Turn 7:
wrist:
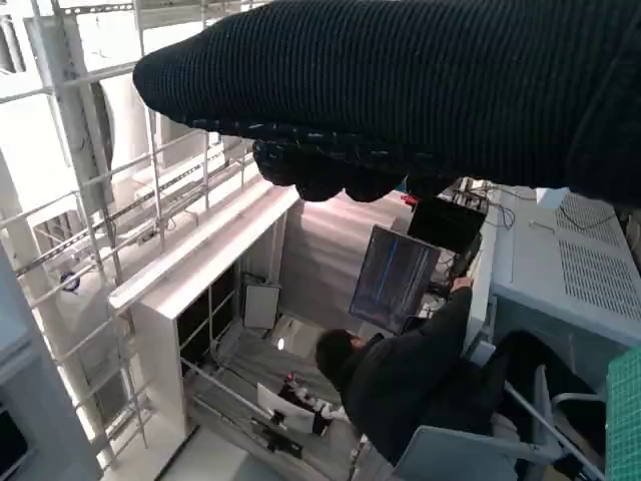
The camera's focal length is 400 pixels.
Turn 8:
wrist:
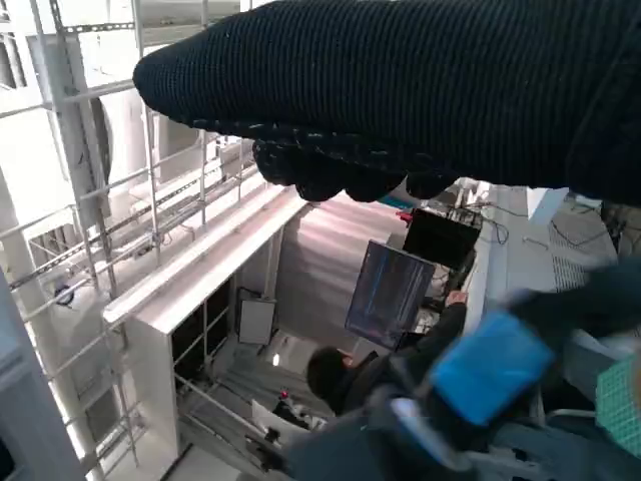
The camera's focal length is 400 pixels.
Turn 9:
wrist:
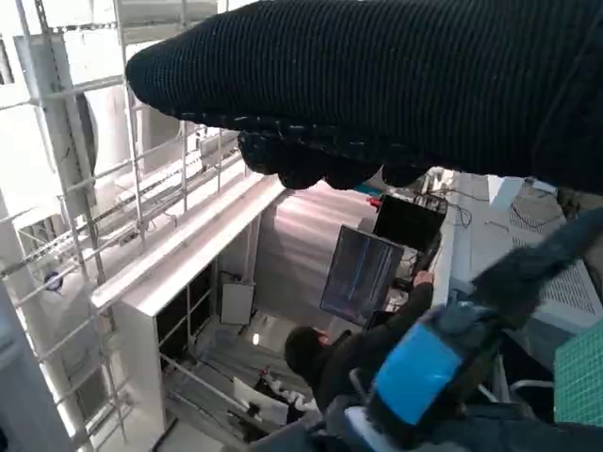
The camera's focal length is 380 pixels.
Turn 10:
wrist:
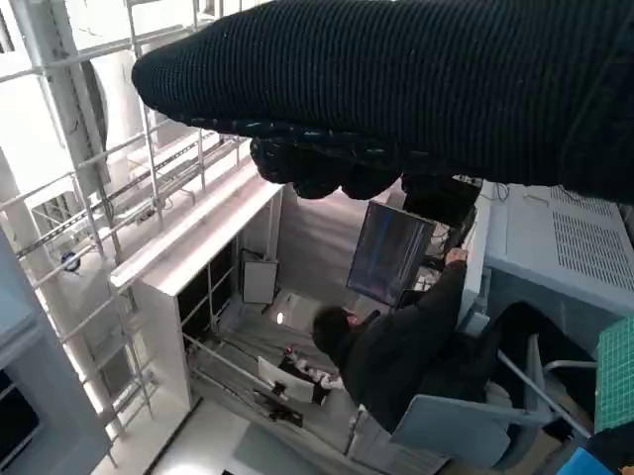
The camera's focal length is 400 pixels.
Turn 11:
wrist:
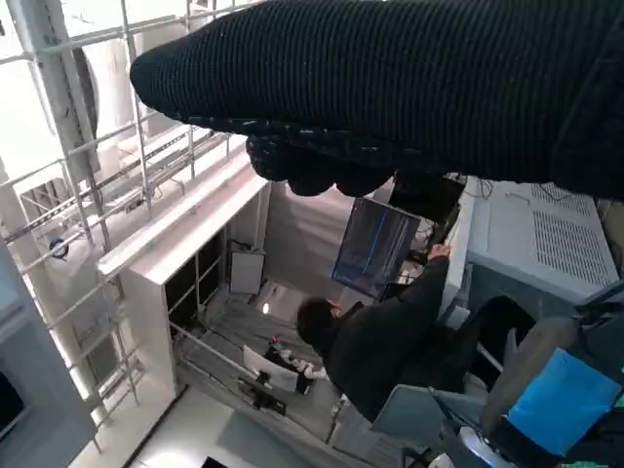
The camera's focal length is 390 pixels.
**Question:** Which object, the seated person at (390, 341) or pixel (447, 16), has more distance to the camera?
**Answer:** seated person at (390, 341)

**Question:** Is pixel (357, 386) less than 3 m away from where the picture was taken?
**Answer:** Yes

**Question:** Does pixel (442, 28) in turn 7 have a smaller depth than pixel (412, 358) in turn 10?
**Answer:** Yes

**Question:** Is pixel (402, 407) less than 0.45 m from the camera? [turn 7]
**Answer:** No

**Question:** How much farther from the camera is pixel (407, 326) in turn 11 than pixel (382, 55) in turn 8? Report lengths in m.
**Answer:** 1.065

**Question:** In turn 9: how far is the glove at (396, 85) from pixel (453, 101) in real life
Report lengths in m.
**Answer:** 0.009

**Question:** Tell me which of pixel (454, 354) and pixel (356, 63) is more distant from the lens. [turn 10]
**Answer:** pixel (454, 354)

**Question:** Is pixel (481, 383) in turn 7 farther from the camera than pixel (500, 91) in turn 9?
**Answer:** Yes

